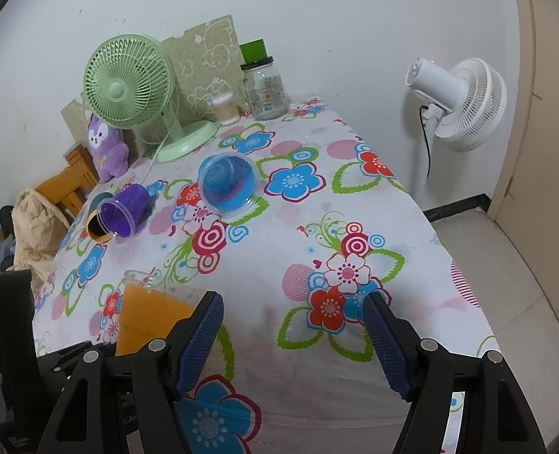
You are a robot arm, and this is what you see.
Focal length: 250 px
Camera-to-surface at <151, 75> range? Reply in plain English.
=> The range from the camera to the surface at <151, 75> is 0.351 meters.
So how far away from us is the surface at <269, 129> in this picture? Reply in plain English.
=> In this image, the depth of the surface at <269, 129> is roughly 0.474 meters.
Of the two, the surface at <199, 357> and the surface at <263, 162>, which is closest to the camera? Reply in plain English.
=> Between the surface at <199, 357> and the surface at <263, 162>, the one that comes first in depth is the surface at <199, 357>.
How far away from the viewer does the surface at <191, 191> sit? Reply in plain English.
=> Measured from the camera, the surface at <191, 191> is 0.380 meters away.
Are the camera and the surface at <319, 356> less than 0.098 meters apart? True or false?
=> false
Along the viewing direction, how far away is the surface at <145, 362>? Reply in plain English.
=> The camera depth at the surface at <145, 362> is 0.064 meters.
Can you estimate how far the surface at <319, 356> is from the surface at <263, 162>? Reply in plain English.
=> Straight-line distance, the surface at <263, 162> to the surface at <319, 356>: 0.300 meters.
